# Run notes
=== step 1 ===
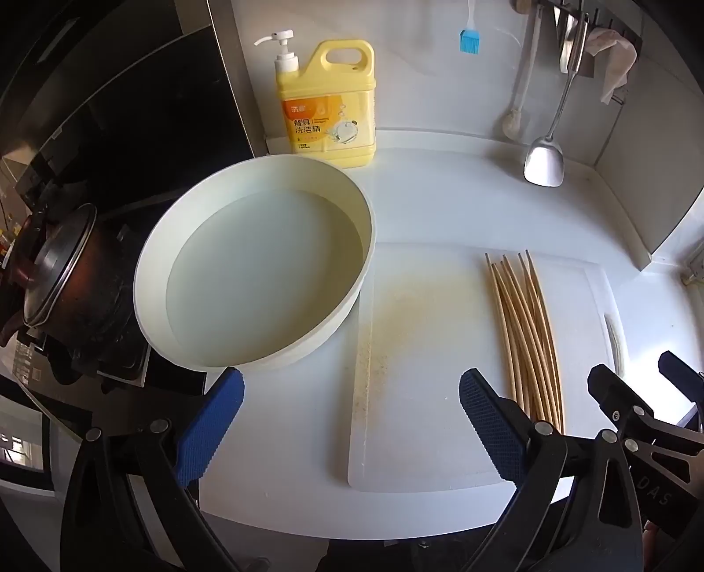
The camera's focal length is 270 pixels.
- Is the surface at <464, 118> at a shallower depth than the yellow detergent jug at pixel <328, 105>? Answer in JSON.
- {"result": false}
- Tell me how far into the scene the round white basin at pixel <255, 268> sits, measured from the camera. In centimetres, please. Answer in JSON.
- {"result_cm": 30.2}
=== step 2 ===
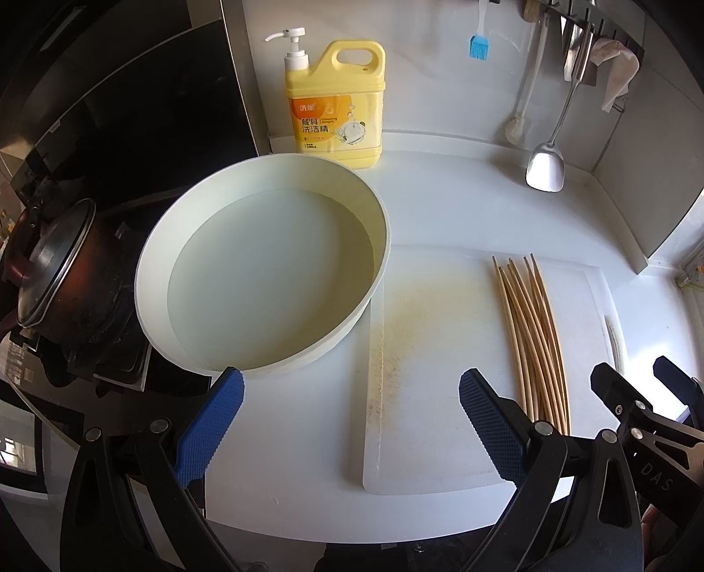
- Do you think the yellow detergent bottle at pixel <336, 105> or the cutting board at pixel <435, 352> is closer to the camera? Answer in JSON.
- {"result": "cutting board"}
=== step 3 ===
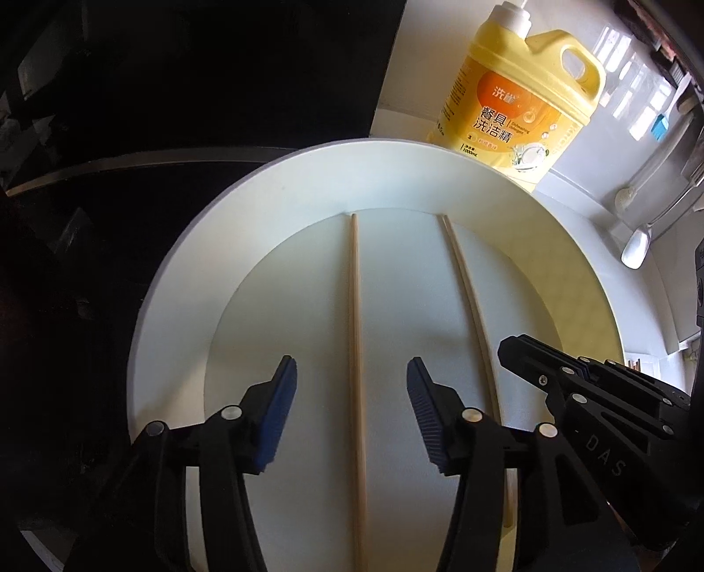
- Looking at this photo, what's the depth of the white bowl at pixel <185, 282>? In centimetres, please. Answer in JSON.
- {"result_cm": 10.2}
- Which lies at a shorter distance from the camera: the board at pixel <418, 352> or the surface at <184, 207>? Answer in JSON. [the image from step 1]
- {"result": "board at pixel <418, 352>"}
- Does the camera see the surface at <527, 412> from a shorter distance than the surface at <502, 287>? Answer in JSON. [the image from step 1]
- {"result": true}
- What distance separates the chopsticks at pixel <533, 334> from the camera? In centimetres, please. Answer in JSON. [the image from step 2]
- {"result_cm": 25.0}
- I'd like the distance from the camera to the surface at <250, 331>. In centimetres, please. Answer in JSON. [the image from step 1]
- {"result_cm": 26.5}
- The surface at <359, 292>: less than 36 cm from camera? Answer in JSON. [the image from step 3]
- {"result": true}
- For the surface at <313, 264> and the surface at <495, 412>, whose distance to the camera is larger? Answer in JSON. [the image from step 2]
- {"result": "surface at <313, 264>"}
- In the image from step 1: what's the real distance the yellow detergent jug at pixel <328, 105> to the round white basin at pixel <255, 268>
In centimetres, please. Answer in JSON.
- {"result_cm": 24.5}
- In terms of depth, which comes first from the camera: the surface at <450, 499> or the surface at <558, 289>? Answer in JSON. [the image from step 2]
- {"result": "surface at <450, 499>"}
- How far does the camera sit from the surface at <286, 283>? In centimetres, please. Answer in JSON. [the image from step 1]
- {"result_cm": 29.0}
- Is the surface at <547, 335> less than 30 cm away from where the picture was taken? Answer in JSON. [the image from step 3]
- {"result": true}
